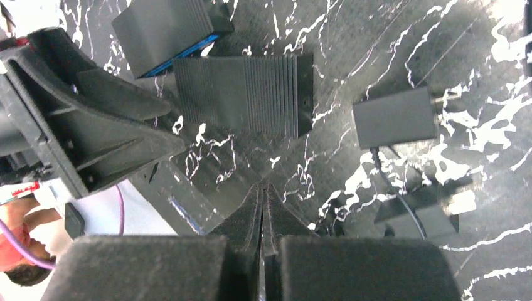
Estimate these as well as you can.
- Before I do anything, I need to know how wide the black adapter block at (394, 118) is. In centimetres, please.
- About 3.2 cm across.
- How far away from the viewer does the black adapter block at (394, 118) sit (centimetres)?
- Depth: 18.0 cm.
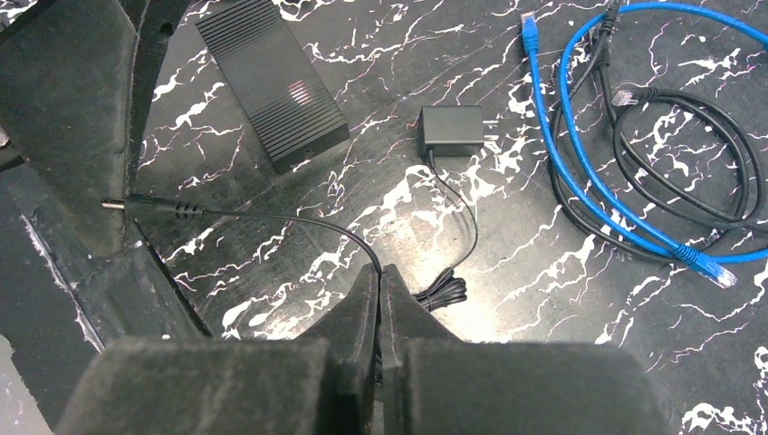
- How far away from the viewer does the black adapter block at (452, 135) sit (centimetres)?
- Depth: 30.8 cm.
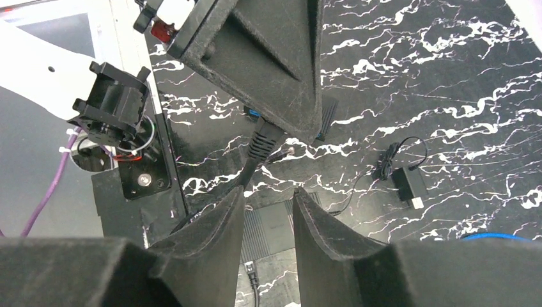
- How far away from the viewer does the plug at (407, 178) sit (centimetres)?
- Depth: 40.7 cm.
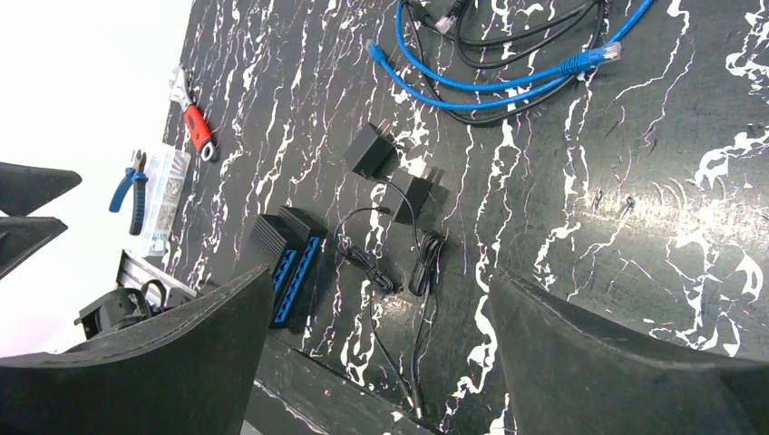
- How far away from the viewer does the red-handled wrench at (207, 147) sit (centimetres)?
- Depth: 65.5 cm.
